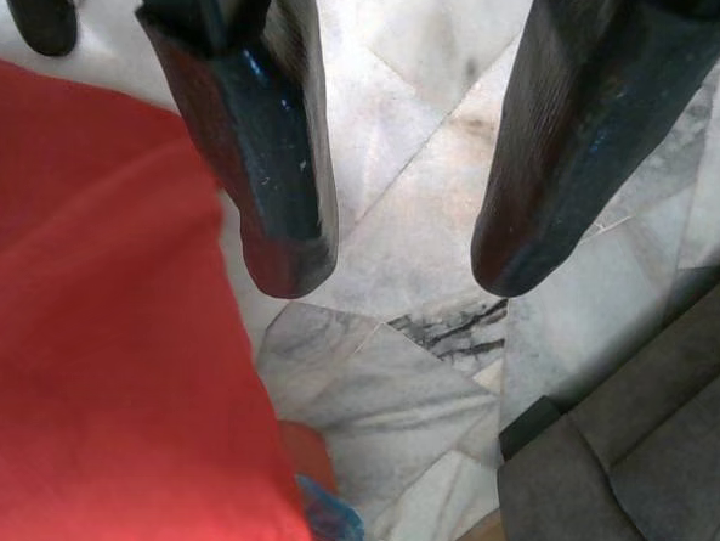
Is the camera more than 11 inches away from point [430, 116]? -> Yes
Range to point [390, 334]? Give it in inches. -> 32.0 inches
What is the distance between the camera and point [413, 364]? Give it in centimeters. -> 83.9 centimeters
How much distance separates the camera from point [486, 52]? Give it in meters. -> 0.641 meters
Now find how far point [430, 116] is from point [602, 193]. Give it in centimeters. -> 64.4 centimeters
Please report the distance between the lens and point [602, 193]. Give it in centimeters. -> 6.4 centimeters
